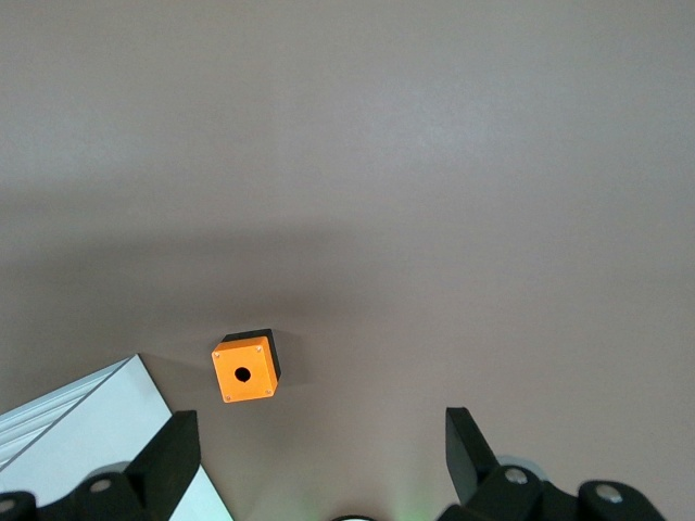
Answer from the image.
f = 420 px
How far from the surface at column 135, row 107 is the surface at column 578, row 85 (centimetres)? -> approx. 59.2 centimeters
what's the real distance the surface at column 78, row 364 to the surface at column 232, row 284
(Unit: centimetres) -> approx. 27.9 centimeters
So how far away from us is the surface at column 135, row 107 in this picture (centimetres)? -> approx. 56.5 centimeters
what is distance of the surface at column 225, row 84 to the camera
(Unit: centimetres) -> approx. 55.6 centimeters
